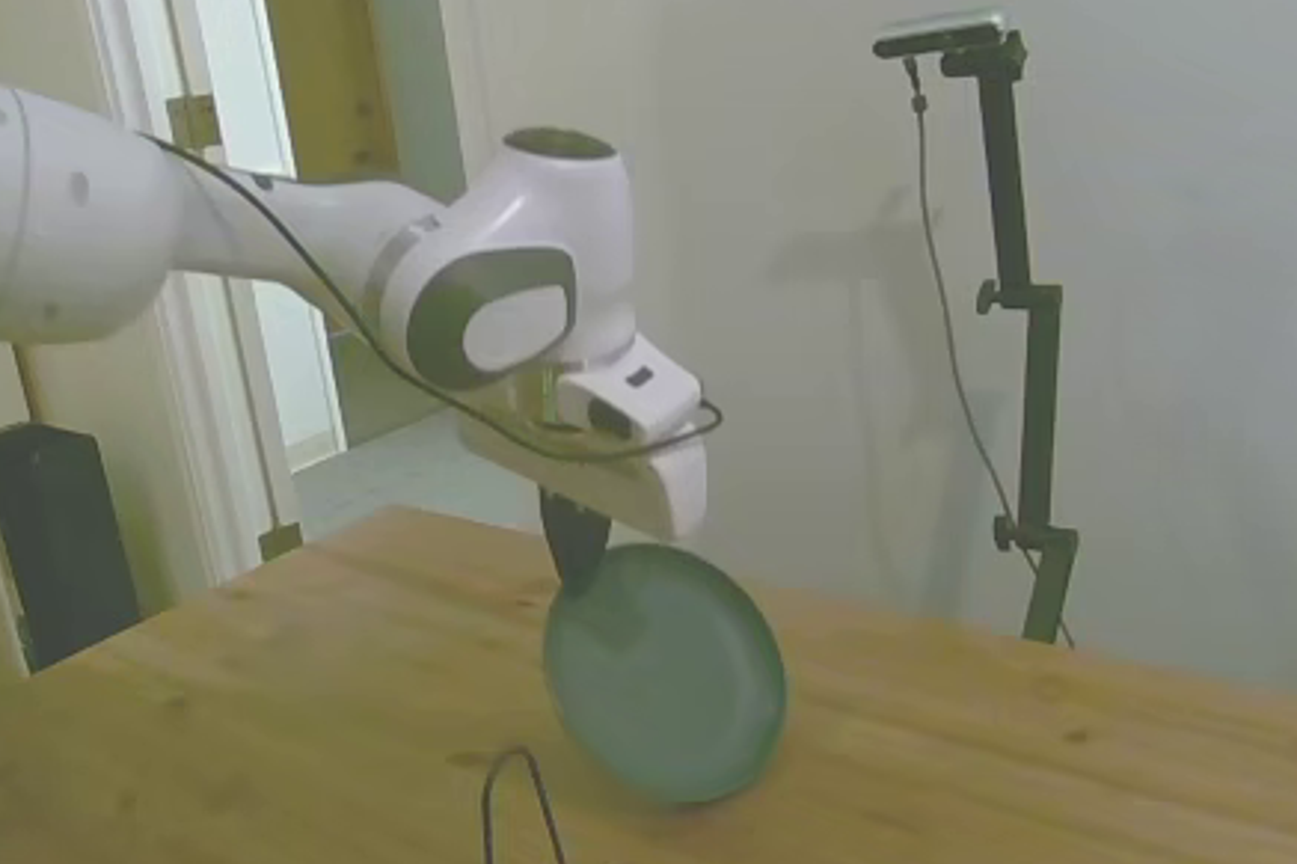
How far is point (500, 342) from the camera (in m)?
0.65
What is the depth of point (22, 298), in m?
0.48
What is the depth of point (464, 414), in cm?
84.1
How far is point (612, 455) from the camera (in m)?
0.76
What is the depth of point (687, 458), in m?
0.73
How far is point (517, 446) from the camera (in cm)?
81.6
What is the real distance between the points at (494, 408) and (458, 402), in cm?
3.4
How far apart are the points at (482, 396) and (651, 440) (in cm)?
15.9
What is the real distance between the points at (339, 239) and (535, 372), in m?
0.14
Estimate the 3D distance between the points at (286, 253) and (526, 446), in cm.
21.9
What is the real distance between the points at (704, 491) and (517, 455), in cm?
14.0
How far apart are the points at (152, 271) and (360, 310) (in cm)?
16.8
